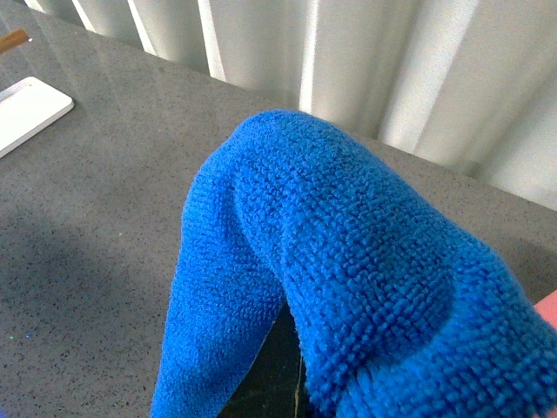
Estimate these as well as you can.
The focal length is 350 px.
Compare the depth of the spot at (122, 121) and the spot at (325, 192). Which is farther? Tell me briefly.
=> That would be the spot at (122, 121).
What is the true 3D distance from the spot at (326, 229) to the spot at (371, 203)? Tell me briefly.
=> My estimate is 0.012 metres.
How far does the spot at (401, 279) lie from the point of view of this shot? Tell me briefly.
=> It's 0.064 metres away.
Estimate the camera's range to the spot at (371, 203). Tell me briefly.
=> Looks like 0.071 metres.
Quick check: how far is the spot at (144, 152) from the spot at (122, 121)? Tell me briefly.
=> Close to 0.079 metres.
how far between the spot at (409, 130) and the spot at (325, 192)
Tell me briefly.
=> ~0.427 metres
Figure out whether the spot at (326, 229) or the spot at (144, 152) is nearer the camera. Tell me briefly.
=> Should be the spot at (326, 229).
